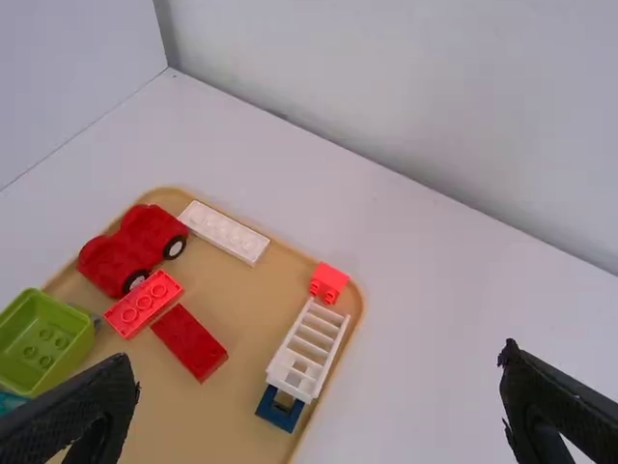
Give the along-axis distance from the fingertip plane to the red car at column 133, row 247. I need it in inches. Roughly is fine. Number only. 10
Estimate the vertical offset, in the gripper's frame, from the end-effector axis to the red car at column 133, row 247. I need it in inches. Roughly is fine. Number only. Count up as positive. -4
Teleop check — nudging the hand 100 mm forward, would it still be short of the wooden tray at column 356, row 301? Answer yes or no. Yes
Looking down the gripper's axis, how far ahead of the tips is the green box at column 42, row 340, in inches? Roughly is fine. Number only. 7
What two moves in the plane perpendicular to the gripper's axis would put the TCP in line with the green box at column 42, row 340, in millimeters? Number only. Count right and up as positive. -227, -140
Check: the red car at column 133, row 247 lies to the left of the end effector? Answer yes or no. Yes
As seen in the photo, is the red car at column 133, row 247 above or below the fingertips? Above
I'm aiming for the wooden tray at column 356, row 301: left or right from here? right
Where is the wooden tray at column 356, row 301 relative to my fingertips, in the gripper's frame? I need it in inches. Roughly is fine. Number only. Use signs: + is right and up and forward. 2, -6, 9
